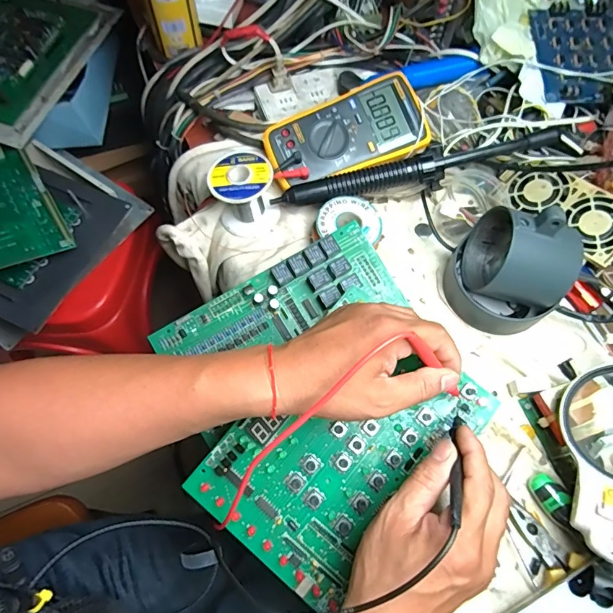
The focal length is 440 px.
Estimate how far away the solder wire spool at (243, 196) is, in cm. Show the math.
Edge pixels: (243, 149), (243, 236)
Actual size ≈ 9.2 cm
Size in pixels = 236 - 149 = 87 px
Distance = focal length · actual size / size in pixels = 440 · 9.2 / 87 = 46.5 cm
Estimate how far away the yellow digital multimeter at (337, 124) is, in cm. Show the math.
Edge pixels: (271, 165), (421, 105)
Actual size ≈ 18.3 cm
Size in pixels = √((421 - 271)² + (165 - 105)²) = 162 px
Distance = focal length · actual size / size in pixels = 440 · 18.3 / 162 = 49.7 cm
